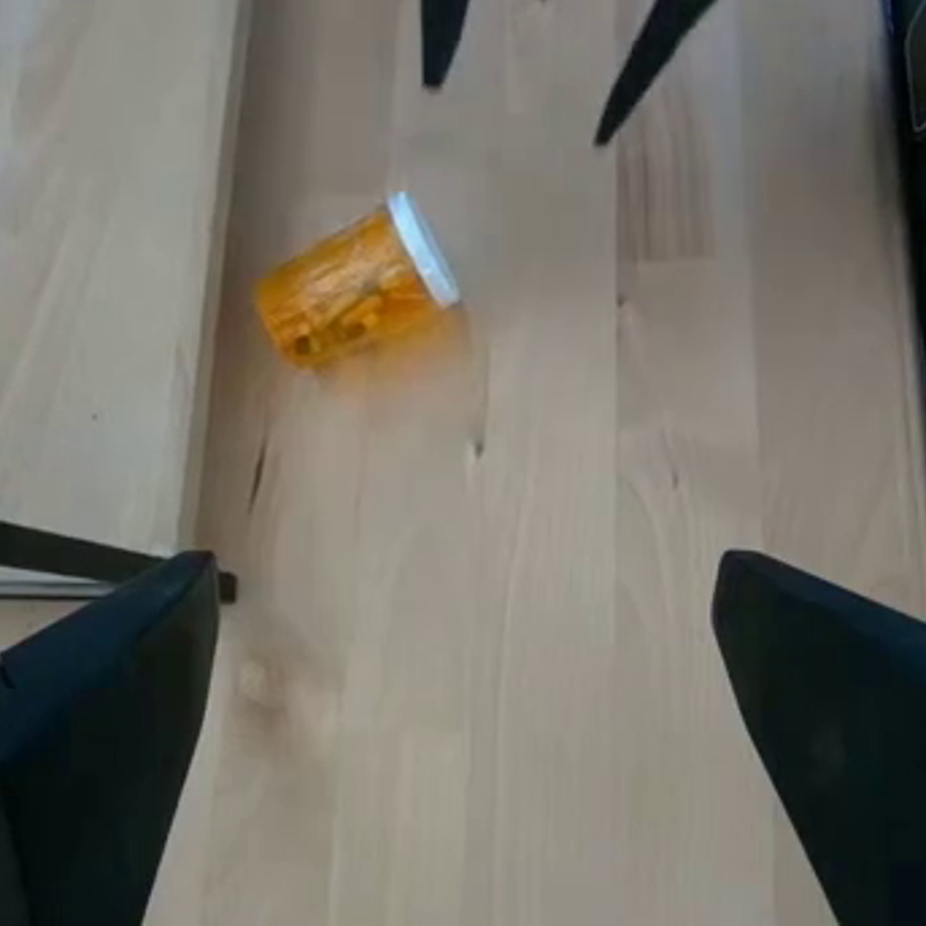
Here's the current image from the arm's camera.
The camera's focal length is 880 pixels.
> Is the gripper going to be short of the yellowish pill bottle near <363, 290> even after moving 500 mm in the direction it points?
no
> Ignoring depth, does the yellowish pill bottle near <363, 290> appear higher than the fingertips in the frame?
Yes.
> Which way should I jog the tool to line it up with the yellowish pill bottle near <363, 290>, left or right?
Left.
